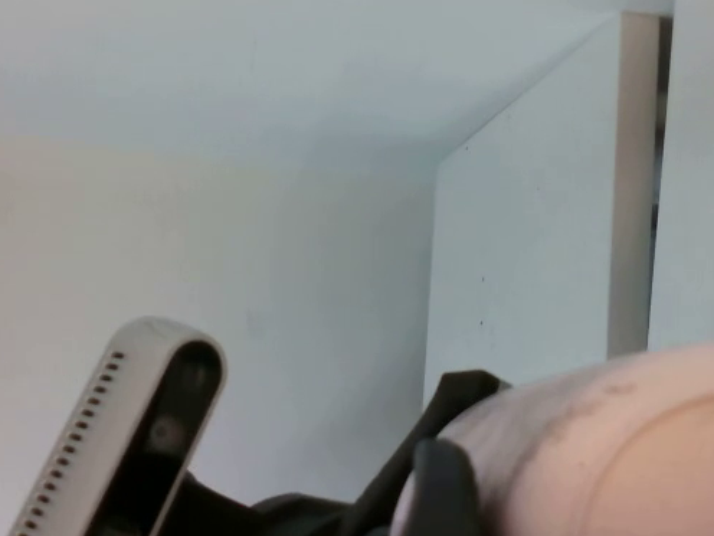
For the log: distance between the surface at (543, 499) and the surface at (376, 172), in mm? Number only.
1316

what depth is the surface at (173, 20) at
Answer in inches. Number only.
33.4

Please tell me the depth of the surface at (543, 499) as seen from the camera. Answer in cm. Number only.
10.3

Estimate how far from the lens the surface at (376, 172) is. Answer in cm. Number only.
140.6

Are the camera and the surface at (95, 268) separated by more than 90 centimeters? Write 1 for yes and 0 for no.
1

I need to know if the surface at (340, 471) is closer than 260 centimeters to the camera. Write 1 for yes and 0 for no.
1

